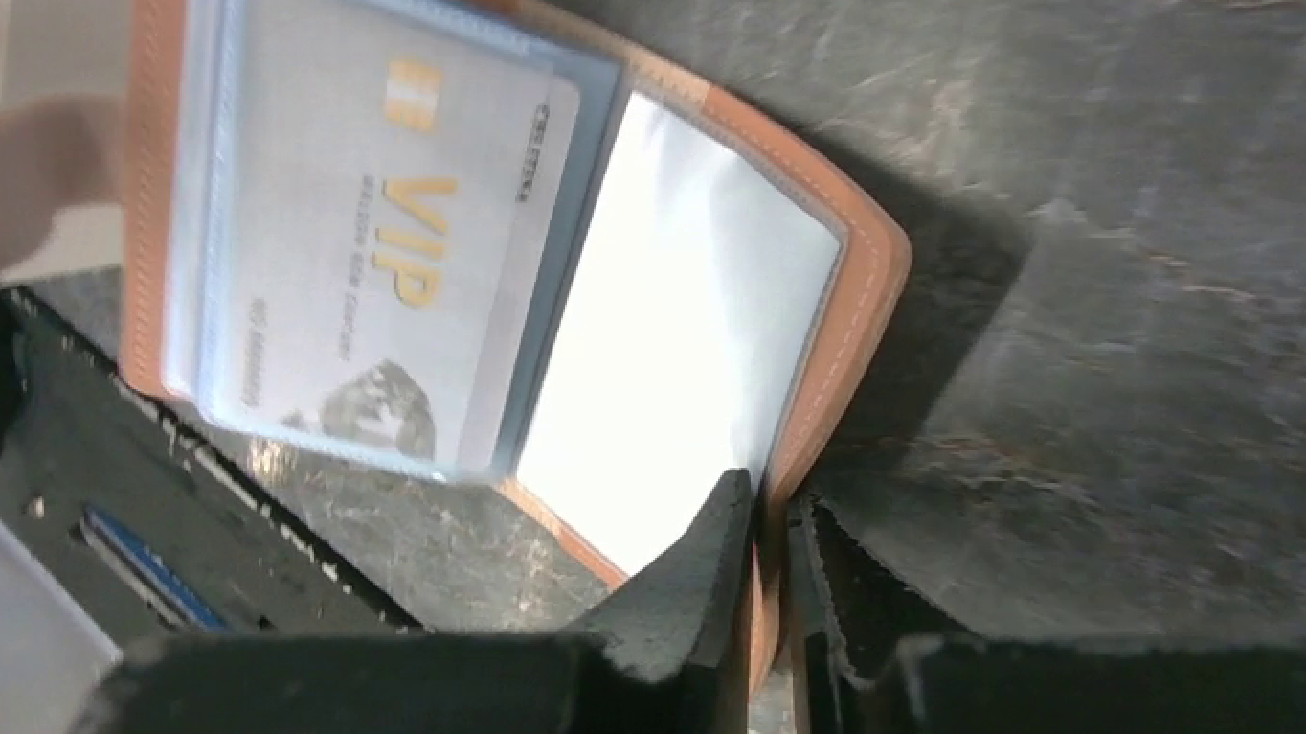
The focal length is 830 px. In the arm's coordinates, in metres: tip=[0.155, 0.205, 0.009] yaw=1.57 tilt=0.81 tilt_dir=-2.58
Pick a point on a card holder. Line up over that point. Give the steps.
Card holder: pixel (719, 370)
Spot straight below the gripper: (786, 475)
Offset right in the image ≈ -0.011 m
Offset up in the image ≈ 0.020 m
Image right, in the arm's axes = (cos(yaw), sin(yaw)) = (cos(1.57), sin(1.57)) = (0.001, 1.000)
Image up, in the arm's axes = (-sin(yaw), cos(yaw)) = (-1.000, 0.001)
Move = offset right × image right + offset up × image up = -0.011 × (0.001, 1.000) + 0.020 × (-1.000, 0.001) = (-0.020, -0.011) m
New position = tip + move = (0.155, 0.205) + (-0.020, -0.011) = (0.135, 0.194) m
Length of the move = √((-0.020)² + (-0.011)²) = 0.023 m
Lined up already (within 0.02 m)? 0.023 ≥ 0.02, so no
